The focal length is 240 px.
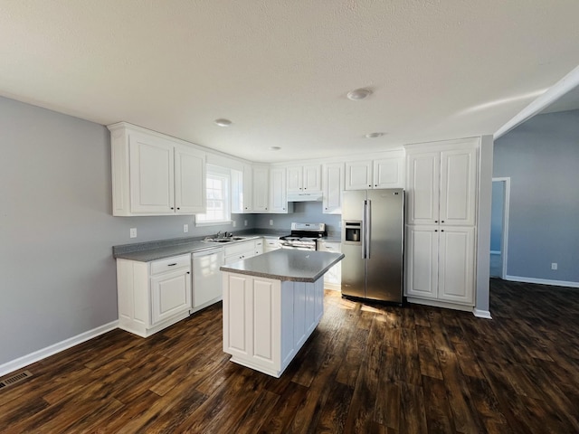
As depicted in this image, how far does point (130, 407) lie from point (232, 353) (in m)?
0.80

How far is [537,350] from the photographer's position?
2.43 m

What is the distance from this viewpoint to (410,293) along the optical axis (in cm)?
365

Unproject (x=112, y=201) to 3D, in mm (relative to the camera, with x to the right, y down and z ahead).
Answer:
(-2069, -185, 2830)

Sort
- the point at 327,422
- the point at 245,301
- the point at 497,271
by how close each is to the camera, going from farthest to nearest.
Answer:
the point at 497,271, the point at 245,301, the point at 327,422

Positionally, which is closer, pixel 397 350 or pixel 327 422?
pixel 327 422

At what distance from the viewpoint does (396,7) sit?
1.14 m

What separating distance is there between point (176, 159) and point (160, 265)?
142 centimetres

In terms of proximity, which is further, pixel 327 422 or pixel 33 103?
pixel 33 103

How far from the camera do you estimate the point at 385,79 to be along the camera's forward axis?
1774 millimetres

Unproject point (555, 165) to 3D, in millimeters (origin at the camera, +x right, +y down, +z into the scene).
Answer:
(4823, -925, 4379)

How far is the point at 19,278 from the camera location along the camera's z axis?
2182mm

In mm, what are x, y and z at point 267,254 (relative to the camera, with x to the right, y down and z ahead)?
(-252, 426, 2746)

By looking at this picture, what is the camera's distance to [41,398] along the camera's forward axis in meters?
1.82

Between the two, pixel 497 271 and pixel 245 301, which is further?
pixel 497 271

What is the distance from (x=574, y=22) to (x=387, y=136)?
195 cm

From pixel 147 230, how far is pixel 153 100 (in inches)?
68.3

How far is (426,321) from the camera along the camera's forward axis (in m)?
3.07

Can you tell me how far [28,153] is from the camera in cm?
223

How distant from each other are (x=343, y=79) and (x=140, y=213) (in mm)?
2558

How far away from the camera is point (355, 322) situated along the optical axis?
3064 mm

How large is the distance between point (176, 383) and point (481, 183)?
4.05 metres

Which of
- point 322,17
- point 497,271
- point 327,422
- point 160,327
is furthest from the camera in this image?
point 497,271
